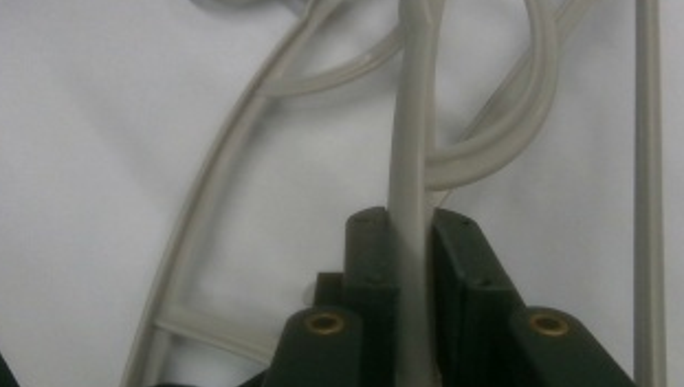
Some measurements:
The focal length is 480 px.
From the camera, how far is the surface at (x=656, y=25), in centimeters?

23.9 cm

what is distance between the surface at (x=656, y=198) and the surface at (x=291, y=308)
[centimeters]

16.6 cm

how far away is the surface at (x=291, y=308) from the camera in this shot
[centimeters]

19.2 cm

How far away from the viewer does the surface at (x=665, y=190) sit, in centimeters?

20.7 cm

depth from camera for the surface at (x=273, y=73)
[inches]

9.1 in

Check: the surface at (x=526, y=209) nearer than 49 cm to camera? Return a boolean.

true

